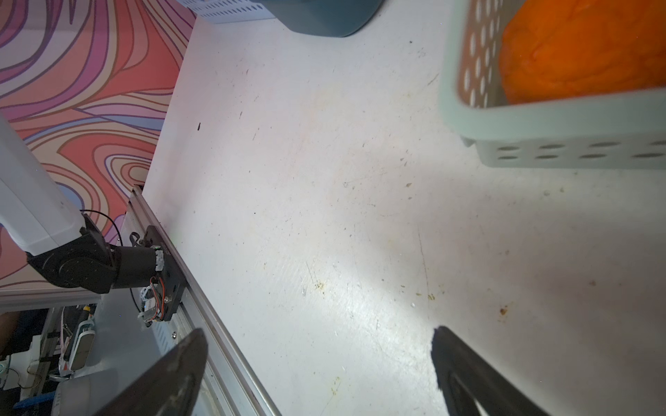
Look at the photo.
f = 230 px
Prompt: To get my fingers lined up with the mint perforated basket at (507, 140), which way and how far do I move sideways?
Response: right: 6.2 centimetres

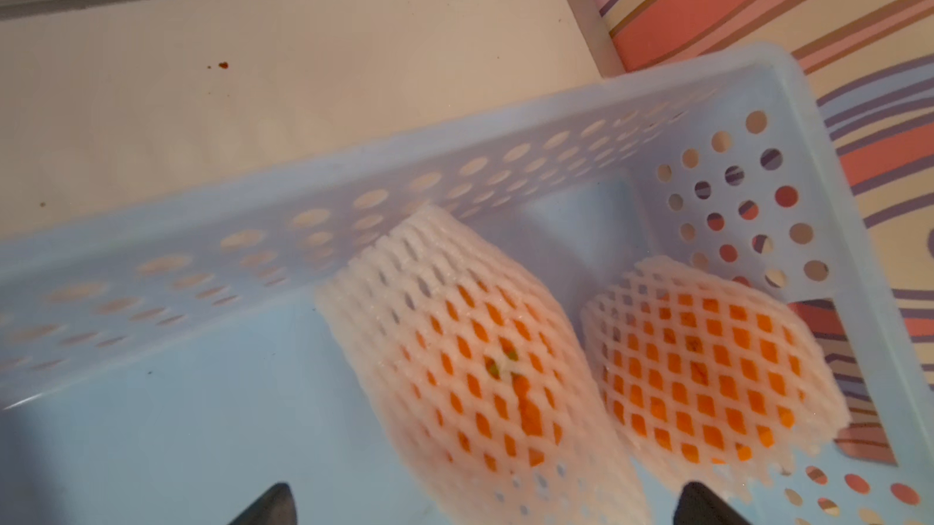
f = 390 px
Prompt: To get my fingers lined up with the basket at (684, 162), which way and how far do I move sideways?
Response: right: 9.3 centimetres

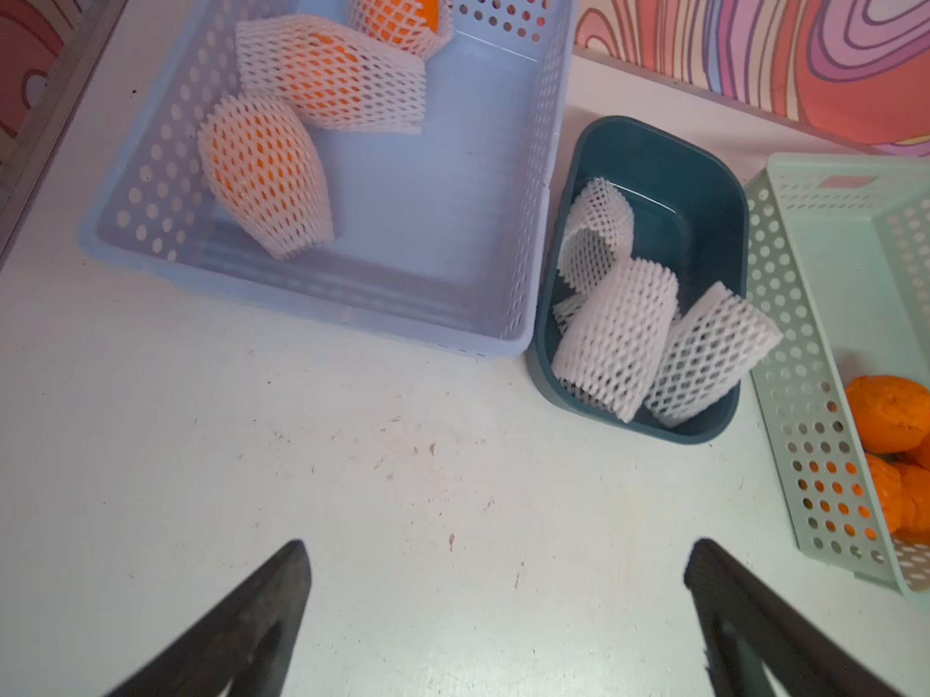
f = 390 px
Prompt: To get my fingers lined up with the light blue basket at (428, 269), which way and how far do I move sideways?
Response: left: 5.9 centimetres

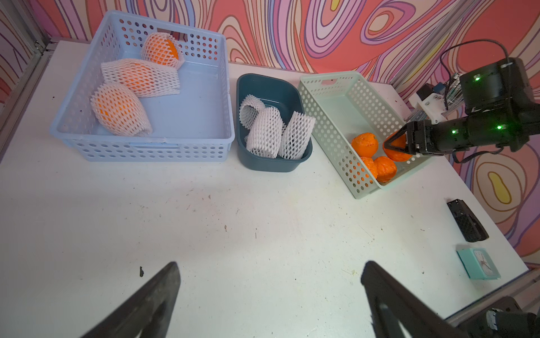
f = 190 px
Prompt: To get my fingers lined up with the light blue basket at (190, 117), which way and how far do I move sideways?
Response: left: 18.5 centimetres

